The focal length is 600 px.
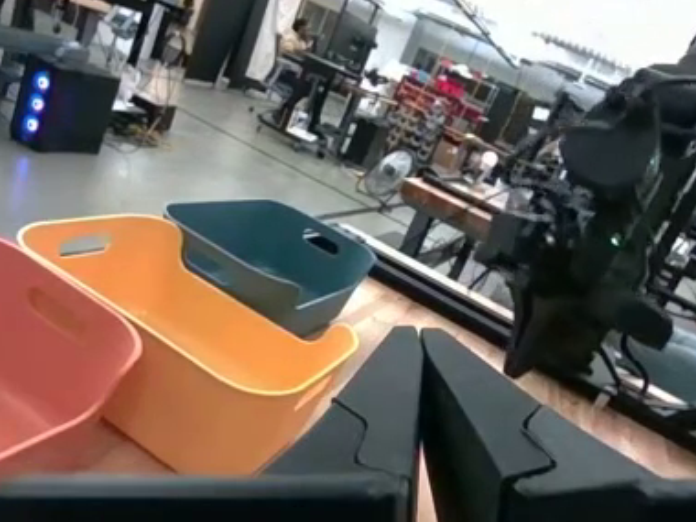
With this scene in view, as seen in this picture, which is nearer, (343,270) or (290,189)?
(343,270)

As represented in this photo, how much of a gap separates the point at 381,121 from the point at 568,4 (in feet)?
5.68

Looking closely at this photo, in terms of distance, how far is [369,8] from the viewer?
4.79 meters

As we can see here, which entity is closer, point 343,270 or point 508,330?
point 343,270

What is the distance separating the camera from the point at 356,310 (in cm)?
68.1

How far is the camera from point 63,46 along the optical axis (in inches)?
133.22

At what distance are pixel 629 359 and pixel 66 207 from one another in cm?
264.1

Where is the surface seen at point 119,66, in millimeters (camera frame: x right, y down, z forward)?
(-1422, -1215, 3752)

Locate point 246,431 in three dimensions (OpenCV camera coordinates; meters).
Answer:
(-0.054, 0.090, 0.318)

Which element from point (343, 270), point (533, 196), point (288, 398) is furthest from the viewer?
point (343, 270)

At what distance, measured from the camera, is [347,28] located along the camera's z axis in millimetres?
4858

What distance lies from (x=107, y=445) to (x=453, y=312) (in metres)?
0.53

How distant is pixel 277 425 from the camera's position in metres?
0.33

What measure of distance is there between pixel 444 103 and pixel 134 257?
4456 millimetres

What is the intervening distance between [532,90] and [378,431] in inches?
201.55

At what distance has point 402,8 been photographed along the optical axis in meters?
4.91

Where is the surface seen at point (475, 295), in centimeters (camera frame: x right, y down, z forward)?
(18.6, 5.1, 86.0)

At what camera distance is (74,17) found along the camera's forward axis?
344.3 centimetres

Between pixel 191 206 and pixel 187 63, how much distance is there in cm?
414.8

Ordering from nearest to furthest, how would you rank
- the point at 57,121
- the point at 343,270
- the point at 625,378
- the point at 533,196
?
1. the point at 533,196
2. the point at 343,270
3. the point at 625,378
4. the point at 57,121

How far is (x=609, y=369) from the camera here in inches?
28.81

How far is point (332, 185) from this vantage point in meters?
4.97

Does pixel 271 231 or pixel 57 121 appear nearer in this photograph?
pixel 271 231
